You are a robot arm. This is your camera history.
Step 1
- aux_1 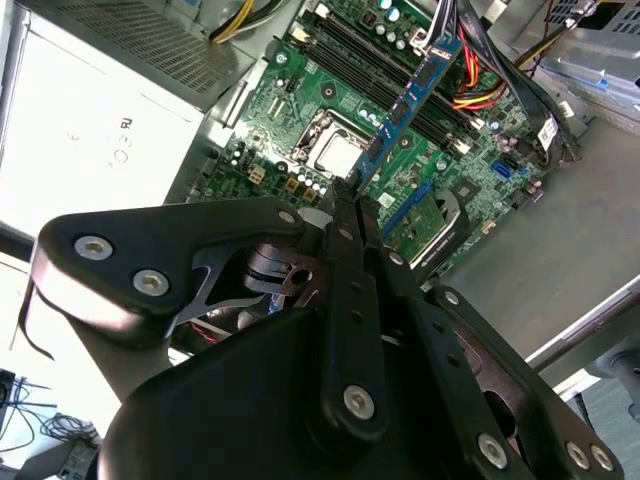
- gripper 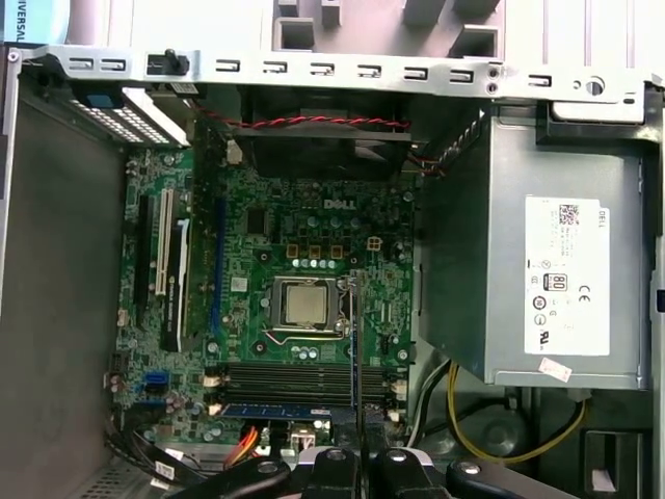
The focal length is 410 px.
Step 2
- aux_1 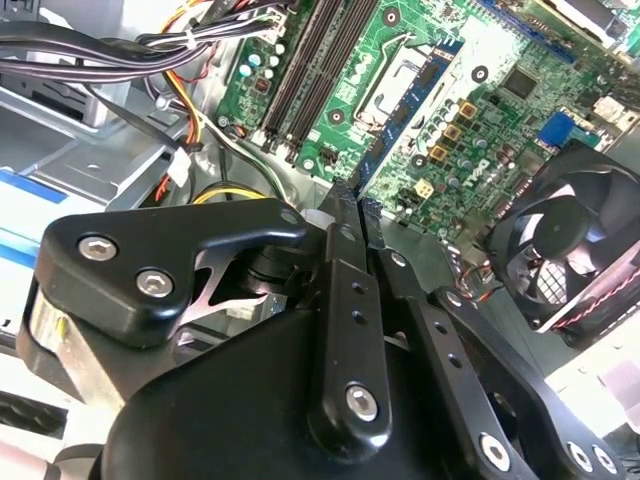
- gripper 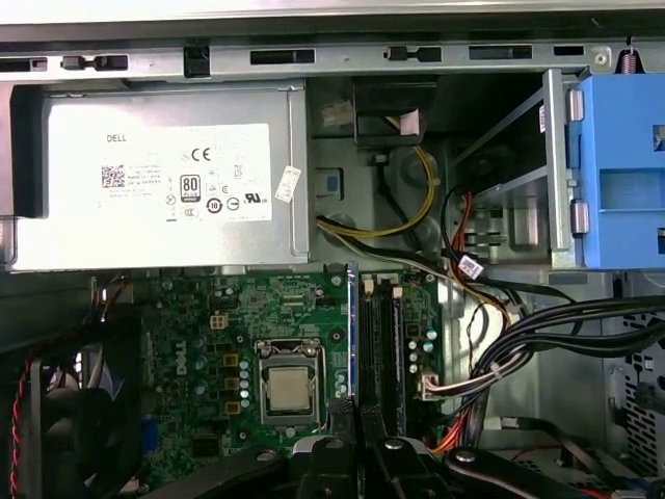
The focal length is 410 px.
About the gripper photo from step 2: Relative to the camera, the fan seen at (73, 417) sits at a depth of 20.7 centimetres.
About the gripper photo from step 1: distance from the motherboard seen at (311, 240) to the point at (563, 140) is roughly 19.9 centimetres
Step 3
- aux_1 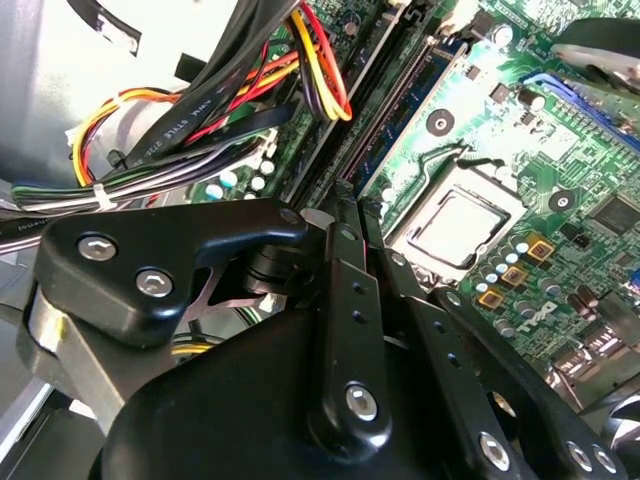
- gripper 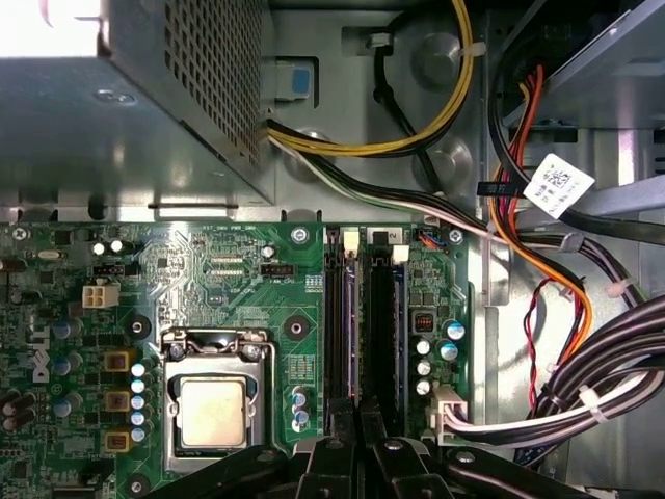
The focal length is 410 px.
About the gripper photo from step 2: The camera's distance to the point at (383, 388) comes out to 31.1 centimetres.
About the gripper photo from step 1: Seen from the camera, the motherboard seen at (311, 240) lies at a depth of 34.4 centimetres.
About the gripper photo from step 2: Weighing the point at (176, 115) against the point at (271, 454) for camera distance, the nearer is the point at (271, 454).
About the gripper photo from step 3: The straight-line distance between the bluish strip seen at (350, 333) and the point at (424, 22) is 15.5 centimetres.
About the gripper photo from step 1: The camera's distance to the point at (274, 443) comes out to 31.6 centimetres.
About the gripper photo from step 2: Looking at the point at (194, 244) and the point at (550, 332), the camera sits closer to the point at (194, 244).
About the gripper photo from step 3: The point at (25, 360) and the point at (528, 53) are 25.0 centimetres apart.
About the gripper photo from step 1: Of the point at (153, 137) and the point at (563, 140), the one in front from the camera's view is the point at (563, 140).
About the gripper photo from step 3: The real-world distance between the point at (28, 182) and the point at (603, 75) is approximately 20.3 centimetres.
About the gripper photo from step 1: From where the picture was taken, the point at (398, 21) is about 36.3 centimetres away.
